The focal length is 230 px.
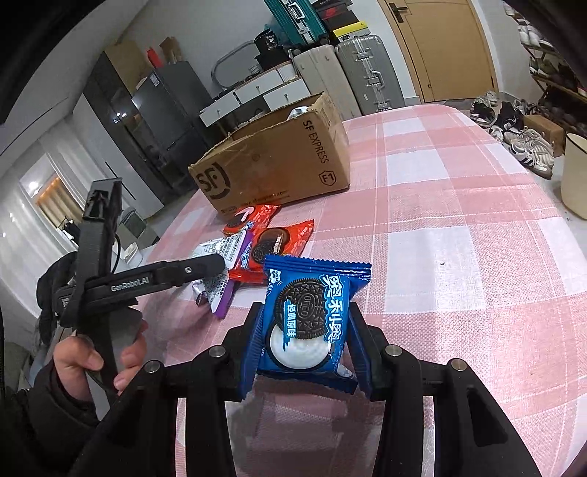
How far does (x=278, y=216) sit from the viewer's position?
1.024 feet

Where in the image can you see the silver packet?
(220,253)

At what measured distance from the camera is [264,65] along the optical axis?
1.456 metres

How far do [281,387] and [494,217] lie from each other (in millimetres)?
244

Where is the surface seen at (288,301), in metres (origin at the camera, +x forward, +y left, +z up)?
(0.108, 0.008, -0.023)

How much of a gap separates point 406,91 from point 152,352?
268.1 cm

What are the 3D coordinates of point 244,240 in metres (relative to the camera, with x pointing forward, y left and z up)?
(0.228, 0.062, 0.014)

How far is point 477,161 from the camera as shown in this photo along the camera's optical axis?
213 mm

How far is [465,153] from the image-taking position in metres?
0.232

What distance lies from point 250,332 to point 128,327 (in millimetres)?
143

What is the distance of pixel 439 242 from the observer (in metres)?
0.173

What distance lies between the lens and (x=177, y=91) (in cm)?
164.8

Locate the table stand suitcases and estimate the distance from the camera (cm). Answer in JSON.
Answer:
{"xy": [352, 77], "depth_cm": 136.4}

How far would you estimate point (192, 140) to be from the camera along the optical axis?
2.058 meters

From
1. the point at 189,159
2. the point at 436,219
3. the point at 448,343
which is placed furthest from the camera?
the point at 189,159

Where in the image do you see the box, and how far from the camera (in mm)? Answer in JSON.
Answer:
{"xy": [279, 161], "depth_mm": 264}

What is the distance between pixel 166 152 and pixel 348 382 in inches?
121.75

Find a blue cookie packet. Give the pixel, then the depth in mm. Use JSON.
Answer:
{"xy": [306, 319], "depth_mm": 103}

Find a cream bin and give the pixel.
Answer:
(576, 176)

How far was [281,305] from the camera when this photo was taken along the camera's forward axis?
107mm

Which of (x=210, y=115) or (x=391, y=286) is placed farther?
(x=210, y=115)

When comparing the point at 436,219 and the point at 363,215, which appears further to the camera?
the point at 363,215
